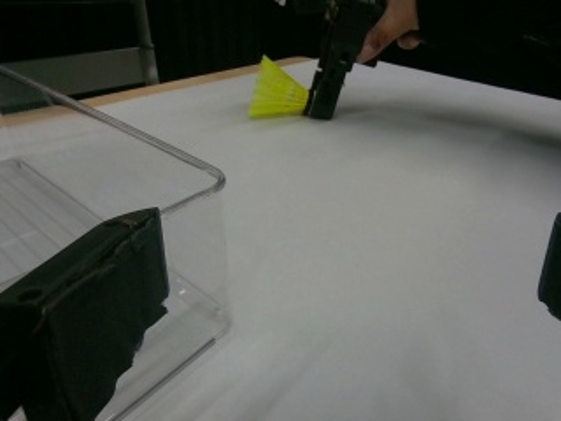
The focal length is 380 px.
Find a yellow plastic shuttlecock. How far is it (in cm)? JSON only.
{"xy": [279, 93], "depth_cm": 40.7}
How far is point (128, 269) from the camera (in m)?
0.07
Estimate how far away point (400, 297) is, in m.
0.20
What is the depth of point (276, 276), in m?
0.21
